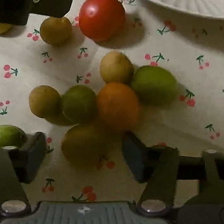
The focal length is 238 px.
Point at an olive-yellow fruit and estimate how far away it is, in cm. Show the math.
Location: (83, 146)
Edges: (71, 165), (100, 123)
Span in the image = √((100 − 71)² + (165 − 123)²) = 51 px
True span ≈ 3.5 cm
Distance from the camera = focal length × true span ÷ span in the image = 238 × 3.5 ÷ 51 = 16.3 cm
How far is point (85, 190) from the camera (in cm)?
15.7
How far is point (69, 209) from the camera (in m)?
0.056
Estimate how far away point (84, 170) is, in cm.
16.3
